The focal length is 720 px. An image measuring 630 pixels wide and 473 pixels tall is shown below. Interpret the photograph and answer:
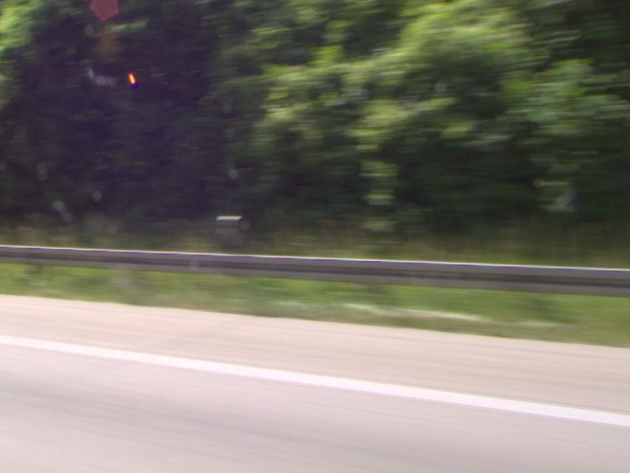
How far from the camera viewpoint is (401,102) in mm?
13960

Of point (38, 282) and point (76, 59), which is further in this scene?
point (76, 59)

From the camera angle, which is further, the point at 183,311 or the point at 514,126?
the point at 514,126

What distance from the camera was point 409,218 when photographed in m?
13.1

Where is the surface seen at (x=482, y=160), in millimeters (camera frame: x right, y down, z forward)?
(2848, -1297, 13439)

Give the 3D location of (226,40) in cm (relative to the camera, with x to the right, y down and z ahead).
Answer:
(-200, -428, 1613)

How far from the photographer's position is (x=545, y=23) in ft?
44.1

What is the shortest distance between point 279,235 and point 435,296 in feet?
16.3

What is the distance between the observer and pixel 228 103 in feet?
49.7

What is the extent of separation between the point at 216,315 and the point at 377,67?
629 centimetres

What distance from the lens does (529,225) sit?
13.5 metres

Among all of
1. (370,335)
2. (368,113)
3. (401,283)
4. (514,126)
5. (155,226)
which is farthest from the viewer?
(155,226)

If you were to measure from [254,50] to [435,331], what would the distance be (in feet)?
26.6

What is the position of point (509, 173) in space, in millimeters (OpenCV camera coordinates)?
(3238, -1068, 13264)

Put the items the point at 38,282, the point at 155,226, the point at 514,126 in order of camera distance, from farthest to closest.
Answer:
the point at 155,226, the point at 514,126, the point at 38,282

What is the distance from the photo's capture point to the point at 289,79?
45.8 feet

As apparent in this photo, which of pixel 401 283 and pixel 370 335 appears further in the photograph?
pixel 401 283

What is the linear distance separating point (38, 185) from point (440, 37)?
9725mm

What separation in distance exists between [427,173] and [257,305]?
15.7ft

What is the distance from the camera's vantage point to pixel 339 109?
14.6m

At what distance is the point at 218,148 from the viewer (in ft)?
50.8

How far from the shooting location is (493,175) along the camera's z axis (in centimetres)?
1330

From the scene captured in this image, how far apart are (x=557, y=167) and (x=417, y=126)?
2.37 m
